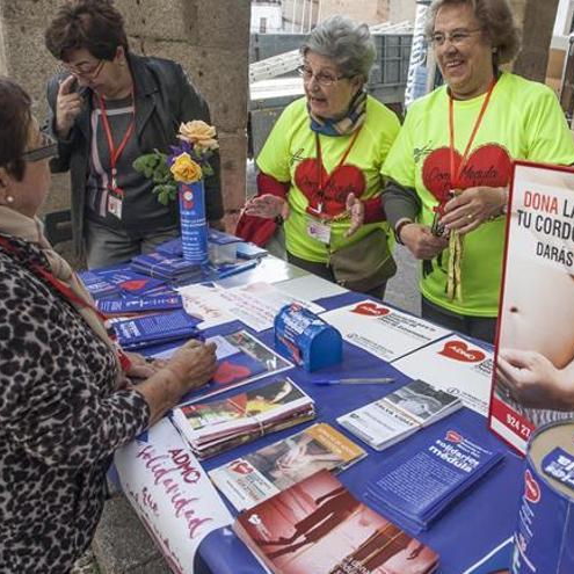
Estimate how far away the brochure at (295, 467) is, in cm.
108.2
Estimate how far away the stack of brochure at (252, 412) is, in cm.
120.3
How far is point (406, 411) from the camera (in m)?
1.239
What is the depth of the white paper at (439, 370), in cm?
147.6
